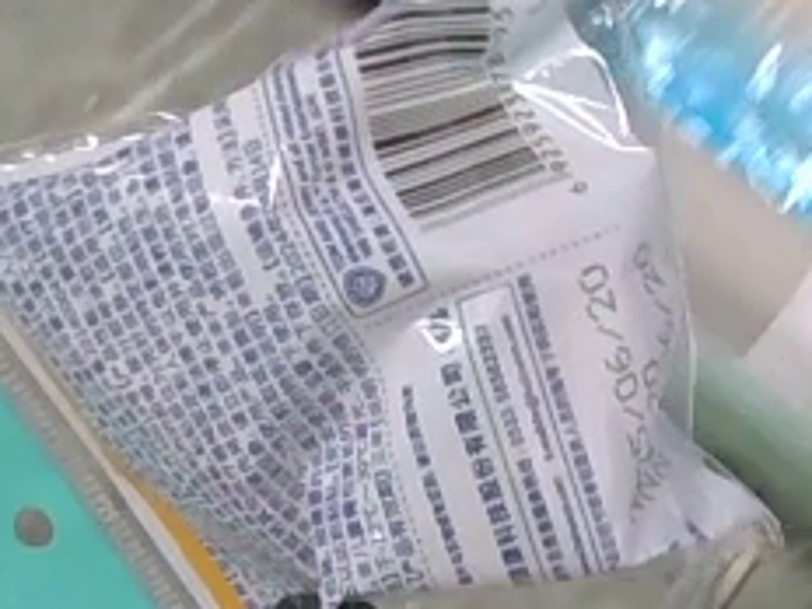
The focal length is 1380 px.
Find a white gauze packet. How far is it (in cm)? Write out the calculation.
Pixel: (362, 302)
Endpoints: (39, 356), (671, 229)
Span in the image = √((671 − 39)² + (356 − 229)²) = 645 px
Physical span ≈ 6.3 cm
Distance from the camera = focal length × physical span ÷ span in the image = 1380 × 6.3 ÷ 645 = 13.5 cm
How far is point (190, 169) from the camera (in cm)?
12.7
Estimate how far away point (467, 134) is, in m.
0.13
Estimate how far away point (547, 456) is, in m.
0.13
